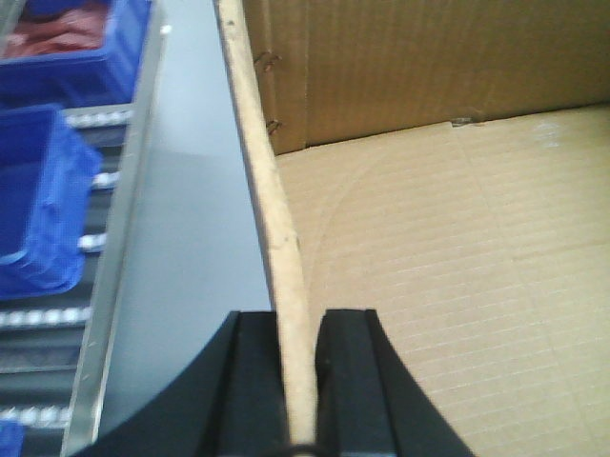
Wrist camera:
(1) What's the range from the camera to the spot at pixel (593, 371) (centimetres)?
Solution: approx. 27.8 centimetres
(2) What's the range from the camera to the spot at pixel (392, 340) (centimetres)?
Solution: approx. 28.8 centimetres
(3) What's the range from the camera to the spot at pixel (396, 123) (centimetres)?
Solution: approx. 34.0 centimetres
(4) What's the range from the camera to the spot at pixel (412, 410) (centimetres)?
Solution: approx. 7.9 centimetres
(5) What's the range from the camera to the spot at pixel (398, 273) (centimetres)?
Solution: approx. 29.7 centimetres
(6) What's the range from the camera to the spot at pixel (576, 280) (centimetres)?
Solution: approx. 30.1 centimetres
